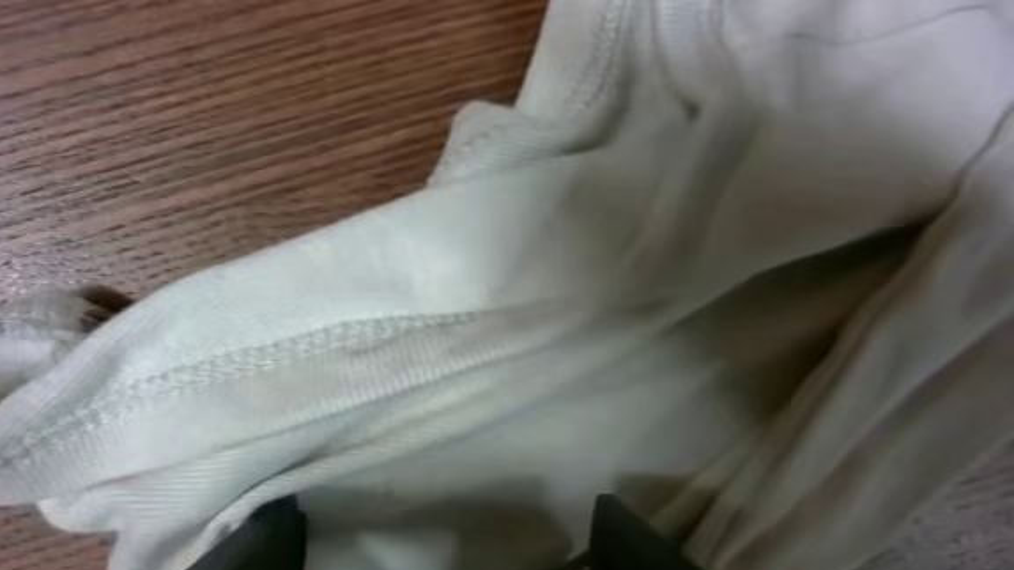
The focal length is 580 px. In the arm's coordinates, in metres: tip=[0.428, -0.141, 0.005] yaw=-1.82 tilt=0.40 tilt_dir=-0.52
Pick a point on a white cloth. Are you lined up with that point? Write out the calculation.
White cloth: pixel (657, 317)
Going straight down, the gripper lands at: (440, 495)
Gap right in the picture ≈ 0.041 m
Gap up in the picture ≈ 0.033 m
Picture right, in the arm's axes = (cos(yaw), sin(yaw)) = (cos(-1.82), sin(-1.82)) = (-0.247, -0.969)
Picture up, in the arm's axes = (-sin(yaw), cos(yaw)) = (0.969, -0.247)
Move = gap right × picture right + gap up × picture up = 0.041 × (-0.247, -0.969) + 0.033 × (0.969, -0.247) = (0.022, -0.048) m
Goal = tip + move = (0.428, -0.141) + (0.022, -0.048) = (0.450, -0.189) m
Length of the move = √(0.022² + (-0.048)²) = 0.053 m
Lined up (within 0.02 m)? 0.053 ≥ 0.02, so no
